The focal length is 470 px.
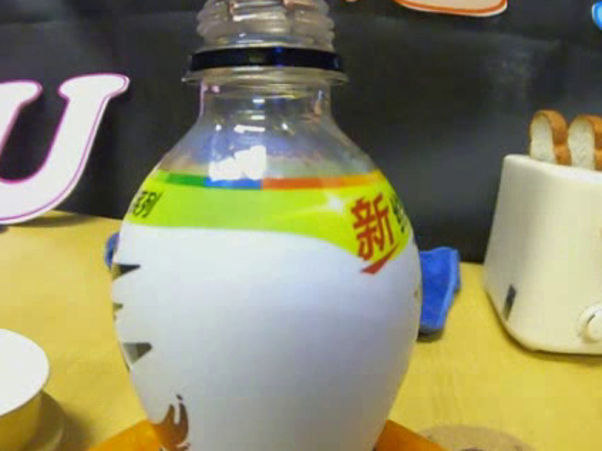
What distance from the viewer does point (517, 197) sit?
42.5 cm

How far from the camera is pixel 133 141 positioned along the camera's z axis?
61.2cm

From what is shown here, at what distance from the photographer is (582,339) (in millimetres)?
323

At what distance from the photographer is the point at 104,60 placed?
58.1 cm

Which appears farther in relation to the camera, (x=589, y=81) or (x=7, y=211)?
(x=7, y=211)

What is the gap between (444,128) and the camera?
0.548m

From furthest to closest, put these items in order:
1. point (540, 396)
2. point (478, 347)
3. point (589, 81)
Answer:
1. point (589, 81)
2. point (478, 347)
3. point (540, 396)

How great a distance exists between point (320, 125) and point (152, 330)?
0.052 m

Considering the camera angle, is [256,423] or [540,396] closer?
[256,423]

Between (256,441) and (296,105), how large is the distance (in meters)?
0.072

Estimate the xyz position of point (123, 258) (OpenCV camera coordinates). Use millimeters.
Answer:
(-31, 7, 76)

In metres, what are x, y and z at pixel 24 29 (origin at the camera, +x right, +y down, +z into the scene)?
(-0.439, -0.359, 0.570)

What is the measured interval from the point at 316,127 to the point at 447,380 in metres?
0.295

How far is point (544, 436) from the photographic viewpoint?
0.237 m

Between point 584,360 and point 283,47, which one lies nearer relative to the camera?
point 283,47

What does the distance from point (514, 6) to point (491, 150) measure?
219 millimetres

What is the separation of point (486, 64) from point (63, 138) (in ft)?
2.024

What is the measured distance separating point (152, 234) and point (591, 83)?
0.617 meters

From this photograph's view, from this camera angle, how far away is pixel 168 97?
0.581 metres

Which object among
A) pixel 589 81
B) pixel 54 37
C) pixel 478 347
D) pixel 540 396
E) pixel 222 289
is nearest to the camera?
pixel 222 289

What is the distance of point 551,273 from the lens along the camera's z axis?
0.336 meters

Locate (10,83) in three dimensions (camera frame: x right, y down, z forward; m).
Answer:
(-0.474, -0.265, 0.605)

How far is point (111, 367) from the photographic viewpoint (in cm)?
28.5
